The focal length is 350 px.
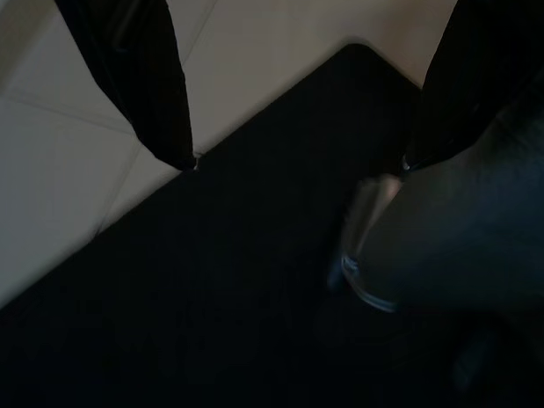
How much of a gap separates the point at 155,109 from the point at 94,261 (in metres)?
0.404

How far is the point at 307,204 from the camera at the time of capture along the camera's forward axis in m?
0.431

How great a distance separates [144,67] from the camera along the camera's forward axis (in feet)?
0.233

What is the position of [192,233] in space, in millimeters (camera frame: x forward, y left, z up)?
(428, 97, -36)

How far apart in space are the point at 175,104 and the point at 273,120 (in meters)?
0.394

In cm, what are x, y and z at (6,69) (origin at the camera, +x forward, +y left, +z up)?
(52.9, 40.6, 20.7)

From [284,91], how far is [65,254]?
0.356 meters

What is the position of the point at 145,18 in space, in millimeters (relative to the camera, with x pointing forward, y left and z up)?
(69, 25, 37)

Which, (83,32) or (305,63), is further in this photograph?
(305,63)

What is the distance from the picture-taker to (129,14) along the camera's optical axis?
6.6 cm

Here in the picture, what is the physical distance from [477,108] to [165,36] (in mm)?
70

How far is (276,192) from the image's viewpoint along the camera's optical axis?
1.439 feet

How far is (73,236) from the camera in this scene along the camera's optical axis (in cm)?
43.2

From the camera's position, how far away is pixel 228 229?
42.7 cm

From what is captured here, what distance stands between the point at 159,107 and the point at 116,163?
0.427 m

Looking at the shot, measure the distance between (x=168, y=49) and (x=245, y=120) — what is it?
1.321ft

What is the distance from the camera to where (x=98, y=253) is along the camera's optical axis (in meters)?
0.427

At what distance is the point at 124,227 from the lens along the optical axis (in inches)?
17.22

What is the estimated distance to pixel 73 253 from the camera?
42.5 cm

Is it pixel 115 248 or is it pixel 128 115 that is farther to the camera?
pixel 115 248

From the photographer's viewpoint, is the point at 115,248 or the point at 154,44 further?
the point at 115,248
